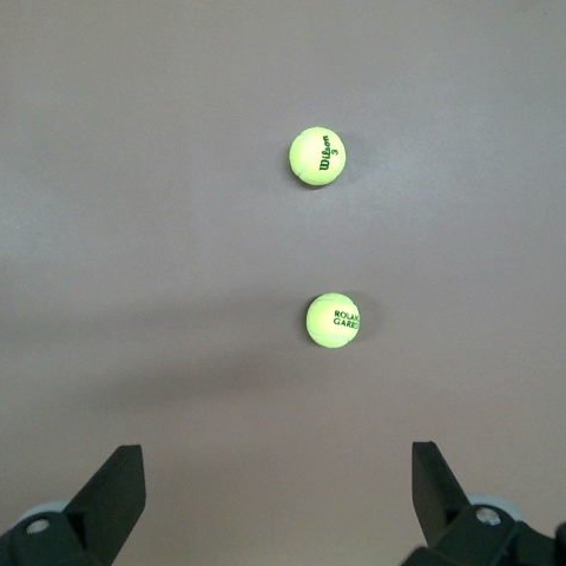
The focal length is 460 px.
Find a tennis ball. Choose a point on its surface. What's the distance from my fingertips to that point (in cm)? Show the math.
Where the fingertips would meet: pixel (278, 451), depth ≈ 16.4 cm
Tennis ball: pixel (317, 150), depth ≈ 53.0 cm
Forward = object depth − fingertip depth = 53.0 − 16.4 = 36.6 cm
Right of the fingertips ≈ 2.2 cm
Down from the fingertips ≈ -21.6 cm
Total distance = √(forward² + right² + down²) = √(36.6² + 2.2² + (-21.6)²) = 42.6 cm
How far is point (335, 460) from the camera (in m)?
0.641
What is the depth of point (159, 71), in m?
0.568
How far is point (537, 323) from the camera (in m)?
0.620
